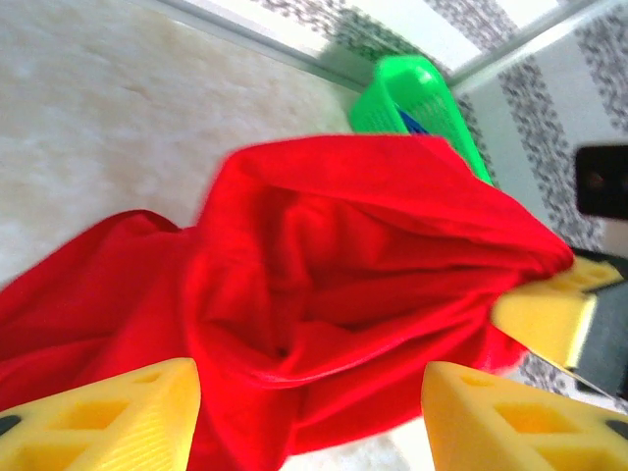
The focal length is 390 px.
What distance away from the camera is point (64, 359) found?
260mm

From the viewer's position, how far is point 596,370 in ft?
0.546

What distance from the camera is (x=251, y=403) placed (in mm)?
193

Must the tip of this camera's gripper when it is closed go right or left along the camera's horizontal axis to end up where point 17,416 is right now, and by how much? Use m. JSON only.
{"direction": "left", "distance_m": 0.050}

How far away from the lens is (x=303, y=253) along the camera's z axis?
0.193 metres

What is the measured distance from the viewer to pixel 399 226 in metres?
0.185

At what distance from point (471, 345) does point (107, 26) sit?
0.448 meters

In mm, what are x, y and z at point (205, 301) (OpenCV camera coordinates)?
(-48, 29, 181)

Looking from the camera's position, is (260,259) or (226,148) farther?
(226,148)

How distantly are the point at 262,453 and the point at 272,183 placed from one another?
0.453 feet

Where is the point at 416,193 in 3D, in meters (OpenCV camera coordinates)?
(0.048, -0.020, 0.170)

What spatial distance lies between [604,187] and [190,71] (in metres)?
0.424

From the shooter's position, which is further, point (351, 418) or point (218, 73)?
point (218, 73)

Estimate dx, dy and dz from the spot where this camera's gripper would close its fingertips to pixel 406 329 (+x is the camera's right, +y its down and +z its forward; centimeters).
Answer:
(4.3, 0.5, 7.5)

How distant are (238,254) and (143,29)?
372 mm

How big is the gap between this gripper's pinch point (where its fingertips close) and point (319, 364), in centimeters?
7.5

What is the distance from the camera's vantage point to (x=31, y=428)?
0.062 metres

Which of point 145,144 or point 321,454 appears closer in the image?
point 145,144

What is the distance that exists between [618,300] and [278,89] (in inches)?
19.35

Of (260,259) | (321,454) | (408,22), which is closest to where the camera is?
(260,259)

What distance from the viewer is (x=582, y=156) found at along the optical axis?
0.211m

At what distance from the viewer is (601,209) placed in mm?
209

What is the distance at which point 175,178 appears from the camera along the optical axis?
1.308ft

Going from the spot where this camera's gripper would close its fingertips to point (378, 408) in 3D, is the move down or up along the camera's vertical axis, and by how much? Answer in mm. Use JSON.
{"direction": "down", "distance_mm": 50}

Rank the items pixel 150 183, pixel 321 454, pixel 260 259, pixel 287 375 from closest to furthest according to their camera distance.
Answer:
1. pixel 287 375
2. pixel 260 259
3. pixel 150 183
4. pixel 321 454

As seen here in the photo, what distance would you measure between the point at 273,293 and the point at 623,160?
0.188 metres

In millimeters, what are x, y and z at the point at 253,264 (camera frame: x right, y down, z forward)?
(-26, 12, 185)
